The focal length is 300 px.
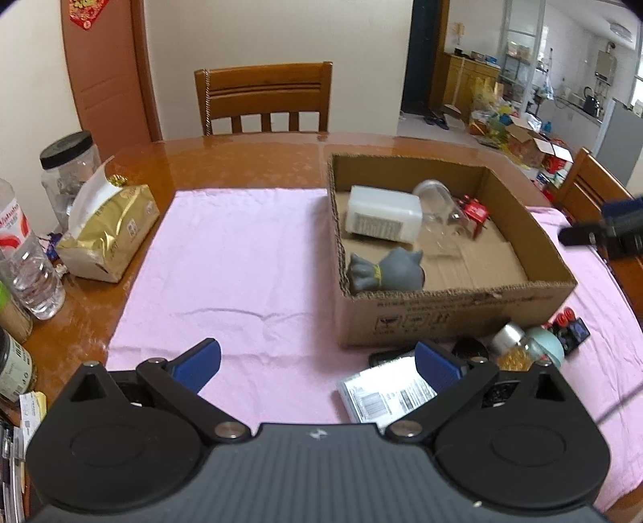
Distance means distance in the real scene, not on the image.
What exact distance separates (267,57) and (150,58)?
848 mm

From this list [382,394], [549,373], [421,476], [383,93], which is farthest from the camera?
[383,93]

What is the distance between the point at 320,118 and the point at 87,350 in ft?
2.63

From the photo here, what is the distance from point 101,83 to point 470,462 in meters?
1.96

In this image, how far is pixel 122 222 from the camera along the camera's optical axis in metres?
0.30

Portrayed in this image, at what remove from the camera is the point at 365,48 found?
155.2 cm

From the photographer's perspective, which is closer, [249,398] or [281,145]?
[249,398]

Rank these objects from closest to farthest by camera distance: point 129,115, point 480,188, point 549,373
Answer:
point 549,373 < point 480,188 < point 129,115

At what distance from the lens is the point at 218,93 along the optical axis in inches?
27.70

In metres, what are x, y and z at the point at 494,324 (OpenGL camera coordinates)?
(0.172, -0.053, -0.251)

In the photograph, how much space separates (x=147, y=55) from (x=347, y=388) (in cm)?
228.7

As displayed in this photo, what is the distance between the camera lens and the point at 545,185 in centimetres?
140.3

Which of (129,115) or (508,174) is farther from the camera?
(129,115)

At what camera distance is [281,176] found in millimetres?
466

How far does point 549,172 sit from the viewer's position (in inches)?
95.18

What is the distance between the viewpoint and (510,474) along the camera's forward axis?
3.8 centimetres

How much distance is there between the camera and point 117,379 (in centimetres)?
7.9

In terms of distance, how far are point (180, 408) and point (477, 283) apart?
320mm

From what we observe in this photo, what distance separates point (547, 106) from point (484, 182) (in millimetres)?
4567

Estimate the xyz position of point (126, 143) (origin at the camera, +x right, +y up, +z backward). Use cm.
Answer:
(-122.4, 81.3, -150.8)

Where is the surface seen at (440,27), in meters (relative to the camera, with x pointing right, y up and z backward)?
(1.528, 3.004, -2.559)

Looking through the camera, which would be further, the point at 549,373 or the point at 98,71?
the point at 98,71

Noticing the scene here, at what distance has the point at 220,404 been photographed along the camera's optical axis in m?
0.22
